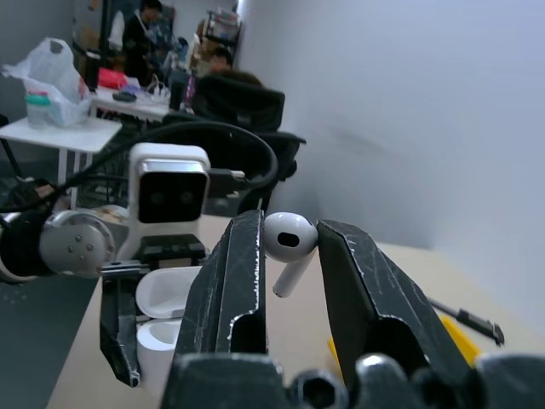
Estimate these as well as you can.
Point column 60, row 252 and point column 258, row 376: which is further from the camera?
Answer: point column 60, row 252
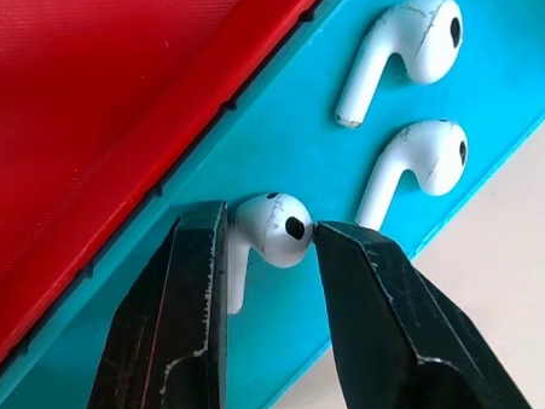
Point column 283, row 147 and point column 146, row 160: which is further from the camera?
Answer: point column 283, row 147
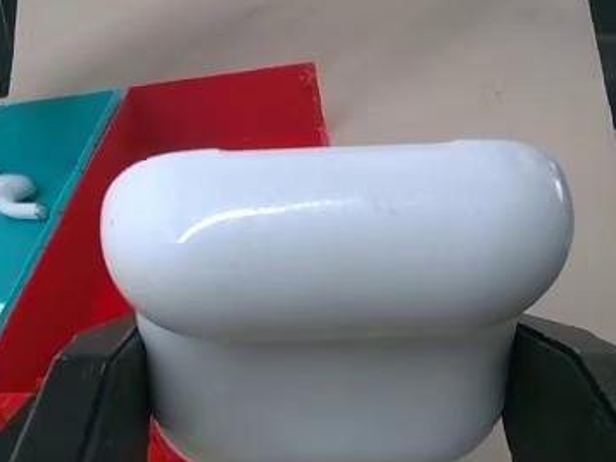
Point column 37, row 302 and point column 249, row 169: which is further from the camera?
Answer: point column 37, row 302
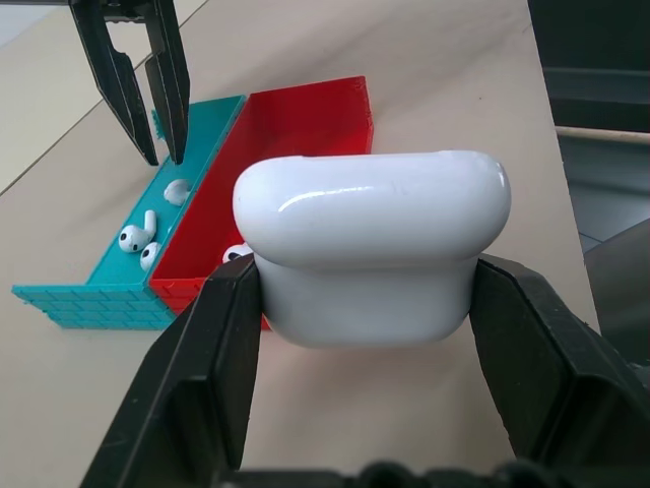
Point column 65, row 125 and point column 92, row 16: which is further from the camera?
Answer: point column 65, row 125
